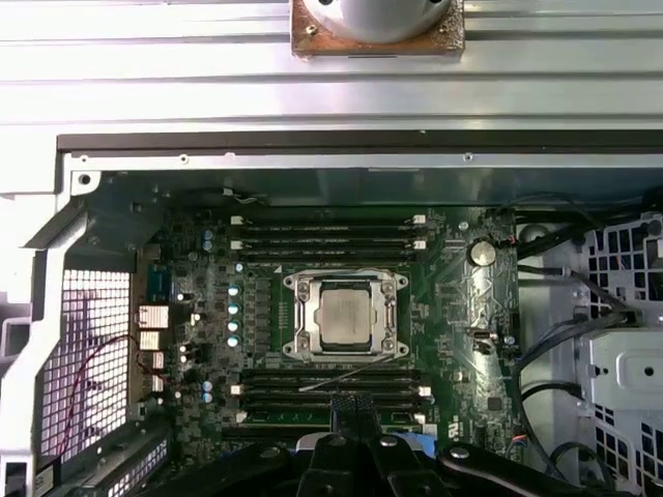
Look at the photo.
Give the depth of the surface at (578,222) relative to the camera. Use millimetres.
Approximately 348 millimetres
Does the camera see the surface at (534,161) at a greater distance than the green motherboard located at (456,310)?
No
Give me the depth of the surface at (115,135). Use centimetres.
Approximately 20.0 centimetres
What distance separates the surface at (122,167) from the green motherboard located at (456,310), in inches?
Approximately 10.4 inches
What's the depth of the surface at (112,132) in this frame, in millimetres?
Approximately 202 millimetres
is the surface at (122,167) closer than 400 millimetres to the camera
Yes
